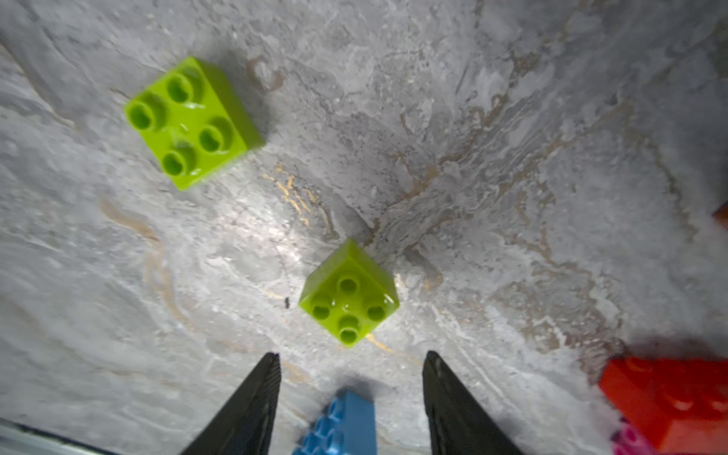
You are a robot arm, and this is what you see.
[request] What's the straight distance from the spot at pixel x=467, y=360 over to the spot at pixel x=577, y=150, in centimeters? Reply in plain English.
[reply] Taking depth into account, the spot at pixel x=467, y=360 and the spot at pixel x=577, y=150 are 10.8 cm apart.
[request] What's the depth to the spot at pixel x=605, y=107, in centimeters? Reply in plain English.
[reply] From the lens, the spot at pixel x=605, y=107 is about 10.0 cm away.
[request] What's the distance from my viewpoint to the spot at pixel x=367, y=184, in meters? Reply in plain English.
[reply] From where the picture was taken, the spot at pixel x=367, y=184 is about 0.110 m away.
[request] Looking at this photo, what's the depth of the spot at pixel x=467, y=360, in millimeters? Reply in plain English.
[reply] From the viewpoint of this photo, the spot at pixel x=467, y=360 is 139 mm away.
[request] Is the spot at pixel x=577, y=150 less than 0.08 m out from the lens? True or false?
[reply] false
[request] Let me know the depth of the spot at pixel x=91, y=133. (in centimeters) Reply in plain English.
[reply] The depth of the spot at pixel x=91, y=133 is 10.5 cm.
